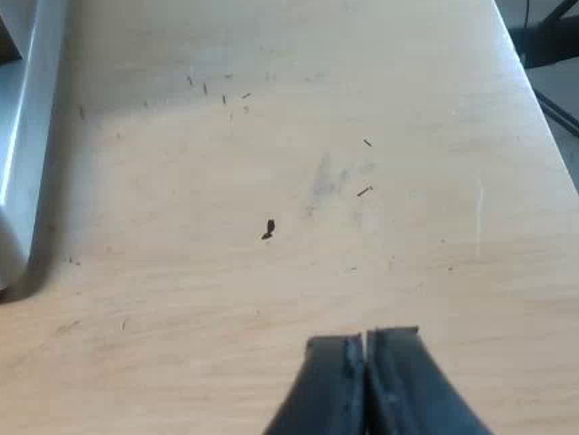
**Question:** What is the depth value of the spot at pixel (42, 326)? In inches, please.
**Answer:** 16.7

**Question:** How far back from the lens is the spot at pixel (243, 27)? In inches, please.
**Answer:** 22.1

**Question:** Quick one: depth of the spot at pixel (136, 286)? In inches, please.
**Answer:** 17.0

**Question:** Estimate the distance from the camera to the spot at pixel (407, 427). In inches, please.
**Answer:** 3.3

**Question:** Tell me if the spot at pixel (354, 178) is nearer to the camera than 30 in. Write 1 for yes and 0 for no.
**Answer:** 1

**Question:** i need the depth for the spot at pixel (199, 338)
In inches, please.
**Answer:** 15.9

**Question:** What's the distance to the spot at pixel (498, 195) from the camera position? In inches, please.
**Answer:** 16.9

